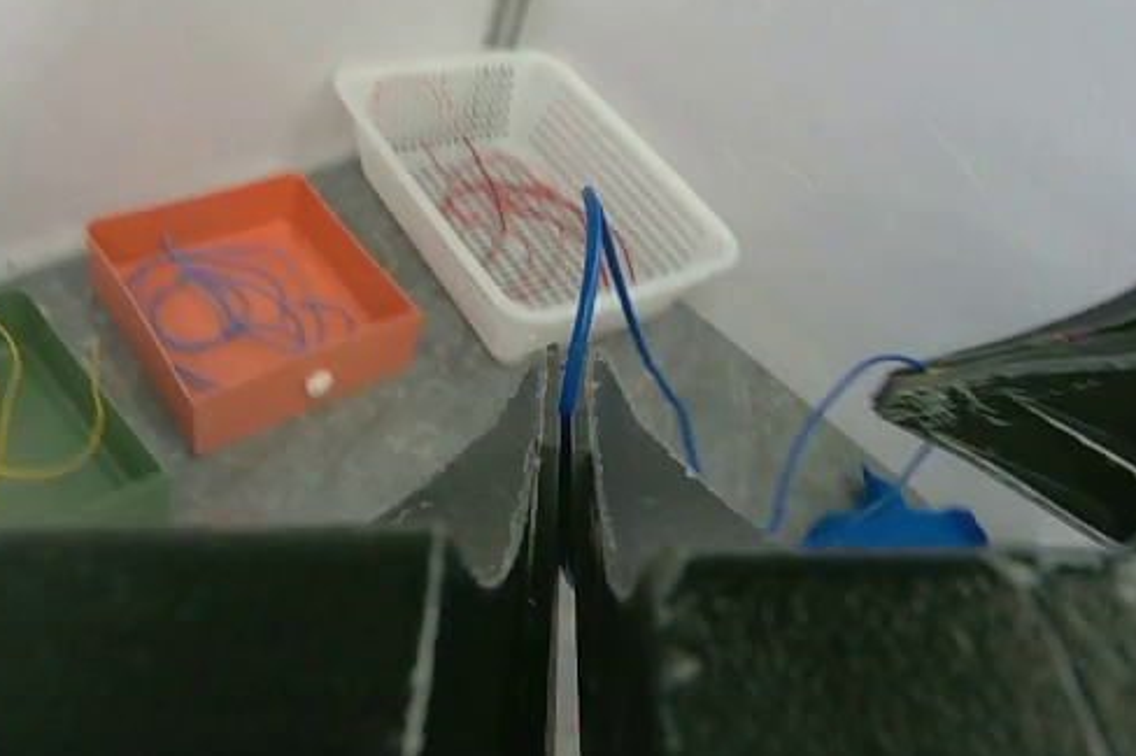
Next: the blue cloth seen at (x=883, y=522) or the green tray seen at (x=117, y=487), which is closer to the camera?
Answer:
Looking at the blue cloth seen at (x=883, y=522) and the green tray seen at (x=117, y=487), what sits nearer the lens is the green tray.
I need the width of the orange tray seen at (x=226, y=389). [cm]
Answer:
The orange tray seen at (x=226, y=389) is approximately 19 cm in width.
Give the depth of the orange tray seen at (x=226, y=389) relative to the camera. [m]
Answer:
Relative to the camera, the orange tray seen at (x=226, y=389) sits at a depth of 0.61 m.
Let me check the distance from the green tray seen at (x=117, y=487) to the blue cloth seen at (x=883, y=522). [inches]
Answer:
The real-world distance between the green tray seen at (x=117, y=487) and the blue cloth seen at (x=883, y=522) is approximately 22 in.
